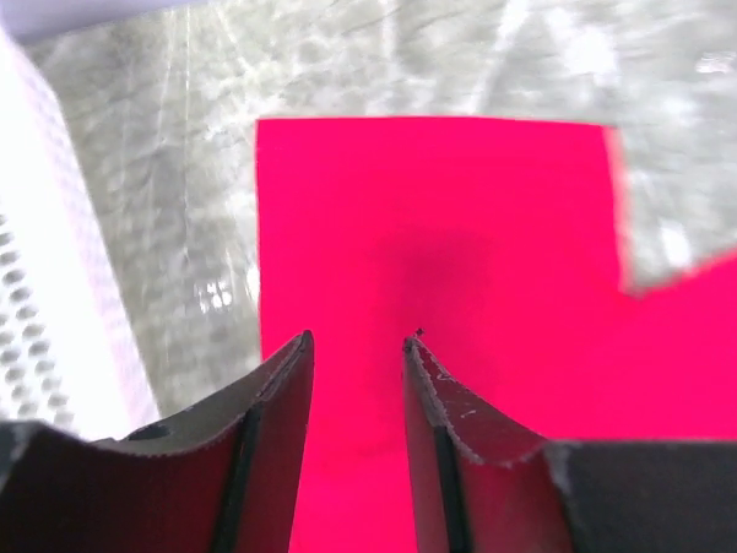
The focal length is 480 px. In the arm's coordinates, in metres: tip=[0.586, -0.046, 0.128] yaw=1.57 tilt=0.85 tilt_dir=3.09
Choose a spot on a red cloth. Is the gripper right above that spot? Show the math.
Red cloth: at (466, 231)
Where the gripper would land: (355, 317)
Error right in the image ~ 0.057 m
Error up in the image ~ 0.045 m
Image right, in the arm's axes = (cos(yaw), sin(yaw)) = (cos(1.57), sin(1.57)) = (0.001, 1.000)
Image up, in the arm's axes = (-sin(yaw), cos(yaw)) = (-1.000, 0.001)
Move = error right * image right + error up * image up = 0.057 * (0.001, 1.000) + 0.045 * (-1.000, 0.001) = (-0.045, 0.057) m
Target = tip + move = (0.586, -0.046) + (-0.045, 0.057) = (0.541, 0.011) m
Length of the move = sqrt((-0.045)**2 + 0.057**2) = 0.073 m
Lined up (within 0.02 m)? 0.073 >= 0.02, so no
